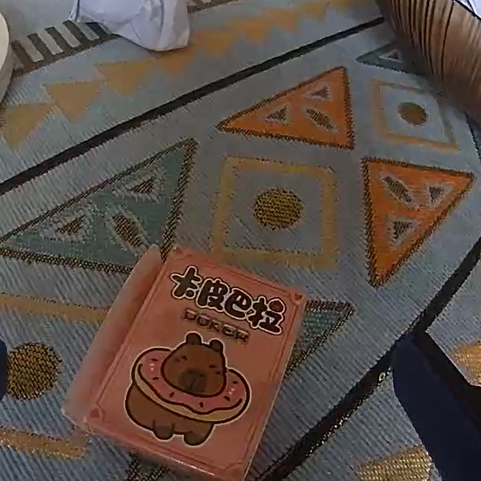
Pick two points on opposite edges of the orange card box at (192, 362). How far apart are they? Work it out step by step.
True span: about 3.9 cm
Opposite edges: (126, 337), (276, 395)
Span in pixels = sqrt((276 - 126)^2 + (395 - 337)^2) = 161 px
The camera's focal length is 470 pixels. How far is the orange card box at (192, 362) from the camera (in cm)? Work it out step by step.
Depth = focal length * true span / span in pixels = 470 * 3.9 / 161 = 11.4 cm
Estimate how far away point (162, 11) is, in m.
0.207
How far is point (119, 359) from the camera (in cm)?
10.8
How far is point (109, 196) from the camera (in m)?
0.162
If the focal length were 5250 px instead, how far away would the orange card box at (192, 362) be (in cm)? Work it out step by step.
Depth = focal length * true span / span in pixels = 5250 * 3.9 / 161 = 127.2 cm
